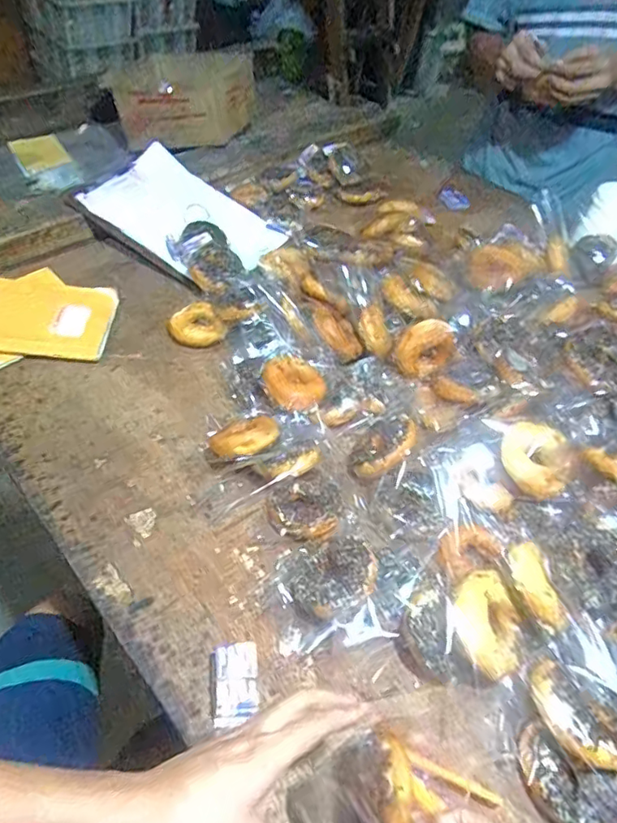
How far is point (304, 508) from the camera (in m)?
0.611
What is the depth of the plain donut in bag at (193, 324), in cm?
84.2
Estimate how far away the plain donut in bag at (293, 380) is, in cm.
72.0
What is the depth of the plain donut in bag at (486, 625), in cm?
52.3
